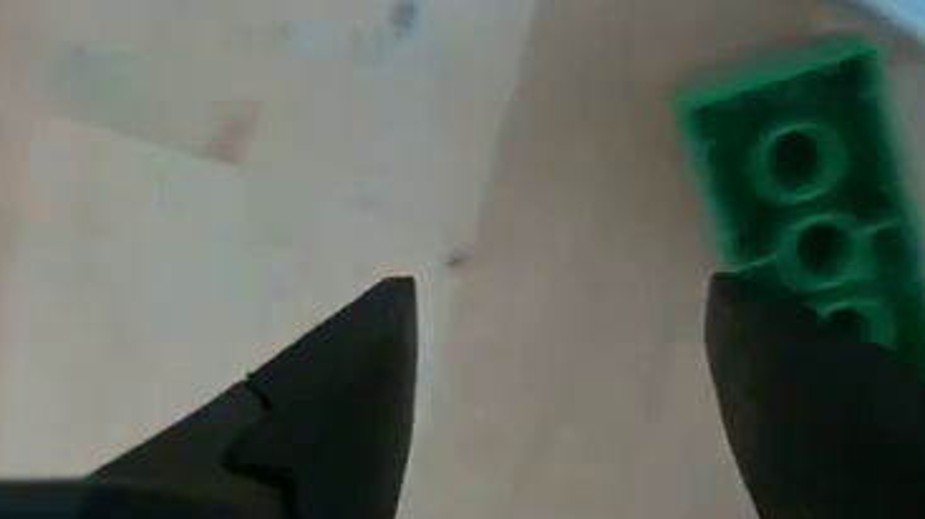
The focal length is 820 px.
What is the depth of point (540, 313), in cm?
16.6
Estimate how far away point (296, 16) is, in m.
0.156
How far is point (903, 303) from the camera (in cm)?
13.6
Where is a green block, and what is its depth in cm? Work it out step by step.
Pixel: (820, 210)
Endpoints: (718, 244), (907, 201)
Size in pixels = √((907 − 718)² + (244 − 201)²) = 194 px
Real size ≈ 3.1 cm
Depth = focal length × real size / size in pixels = 820 × 3.1 / 194 = 13.1 cm
